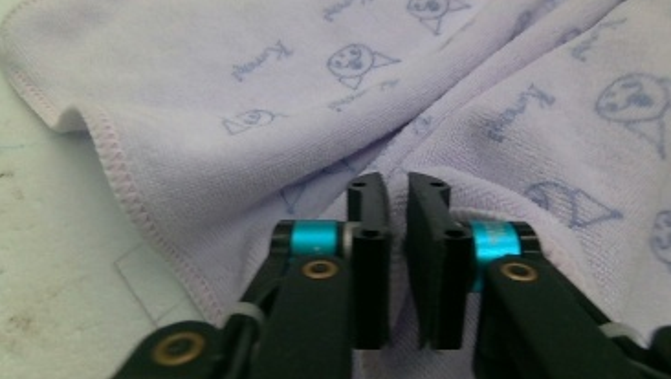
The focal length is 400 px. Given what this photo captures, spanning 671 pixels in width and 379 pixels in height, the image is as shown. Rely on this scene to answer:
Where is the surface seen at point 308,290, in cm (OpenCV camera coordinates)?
(-0.4, 1.7, 6.6)

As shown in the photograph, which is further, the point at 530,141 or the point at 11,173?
the point at 11,173

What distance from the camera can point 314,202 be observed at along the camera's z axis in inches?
4.84

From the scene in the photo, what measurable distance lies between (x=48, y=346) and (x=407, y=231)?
0.104 m

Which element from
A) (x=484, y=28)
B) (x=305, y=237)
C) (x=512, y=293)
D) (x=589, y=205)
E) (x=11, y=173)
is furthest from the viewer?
(x=484, y=28)

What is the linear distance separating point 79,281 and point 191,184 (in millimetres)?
54

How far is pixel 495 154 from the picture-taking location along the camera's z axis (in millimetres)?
120

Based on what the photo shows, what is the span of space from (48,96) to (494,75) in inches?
6.70

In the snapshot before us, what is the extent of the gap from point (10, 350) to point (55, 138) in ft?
0.239

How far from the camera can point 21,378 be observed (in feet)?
0.362

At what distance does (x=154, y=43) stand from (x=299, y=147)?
0.098 metres

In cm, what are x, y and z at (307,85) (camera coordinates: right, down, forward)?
(-1.1, -4.1, 15.7)

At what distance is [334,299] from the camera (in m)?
0.063

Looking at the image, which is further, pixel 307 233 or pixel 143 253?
pixel 143 253

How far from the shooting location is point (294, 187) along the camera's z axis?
0.407 feet

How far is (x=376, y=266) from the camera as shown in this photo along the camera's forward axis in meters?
0.080

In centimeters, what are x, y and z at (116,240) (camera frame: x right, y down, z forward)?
(-6.9, 1.6, 12.9)

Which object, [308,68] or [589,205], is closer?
[589,205]

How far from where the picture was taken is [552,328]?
0.055 m

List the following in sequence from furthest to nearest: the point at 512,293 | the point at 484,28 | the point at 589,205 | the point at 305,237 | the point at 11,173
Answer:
the point at 484,28
the point at 11,173
the point at 589,205
the point at 305,237
the point at 512,293

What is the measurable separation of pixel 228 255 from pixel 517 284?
0.072 metres

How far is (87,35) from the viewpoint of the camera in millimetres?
171

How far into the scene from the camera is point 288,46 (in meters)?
0.169
